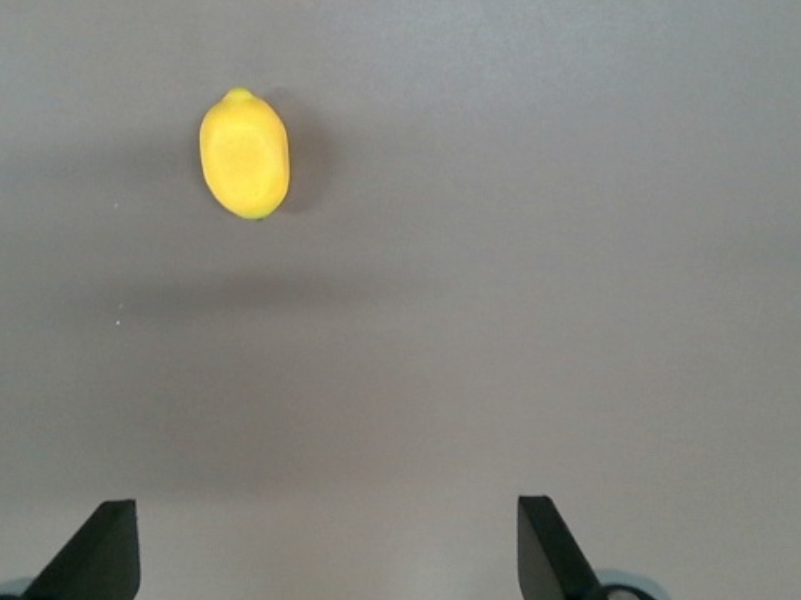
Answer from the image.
Is it an upward or downward move in the gripper's image to point at the lemon? Judging by the wrist camera, the tool tip reaches alignment with the lemon by moving up.
Tell me how much farther the gripper must advance to line up with the lemon. [cm] The gripper's remaining advance to be level with the lemon is 28.2 cm.
Give the horizontal offset in the image from the fingertips to the lemon. [cm] I need to move sideways to line up with the lemon, and the move is 7.2 cm left.
